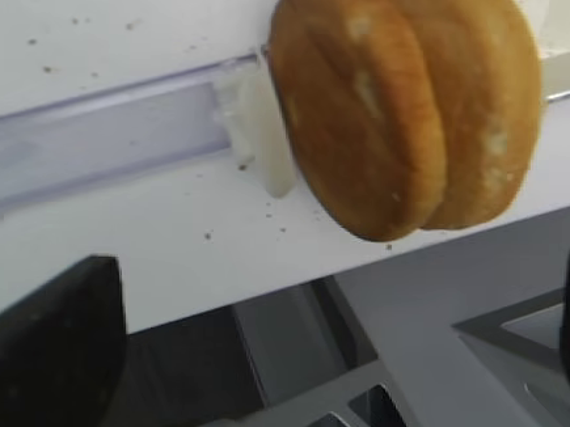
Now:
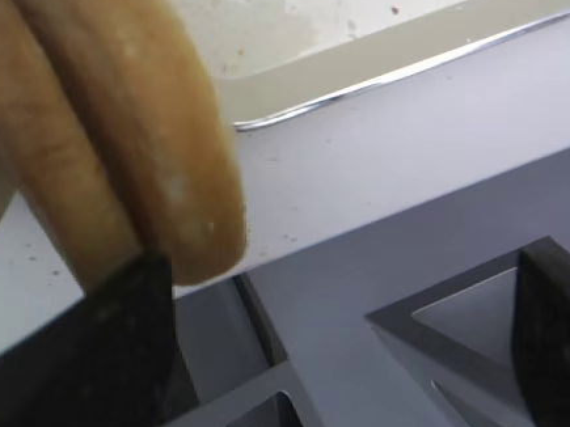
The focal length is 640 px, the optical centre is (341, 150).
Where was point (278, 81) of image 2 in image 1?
hidden
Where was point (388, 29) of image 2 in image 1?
out of view
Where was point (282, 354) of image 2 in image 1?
[371, 354]
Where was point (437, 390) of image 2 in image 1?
[530, 395]
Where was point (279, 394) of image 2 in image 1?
[377, 388]
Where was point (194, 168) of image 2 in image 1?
[520, 130]
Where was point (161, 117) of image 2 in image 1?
[509, 89]
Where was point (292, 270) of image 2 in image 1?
[380, 277]
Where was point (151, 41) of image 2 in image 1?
[510, 32]
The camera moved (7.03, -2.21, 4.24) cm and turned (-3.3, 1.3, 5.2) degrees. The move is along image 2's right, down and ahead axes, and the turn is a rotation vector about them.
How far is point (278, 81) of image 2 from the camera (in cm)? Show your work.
In image 1: hidden, so can't triangulate
Depth by eye ~ 20.6 cm
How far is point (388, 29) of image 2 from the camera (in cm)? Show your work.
In image 1: out of view, so can't triangulate
Depth by eye ~ 21.8 cm
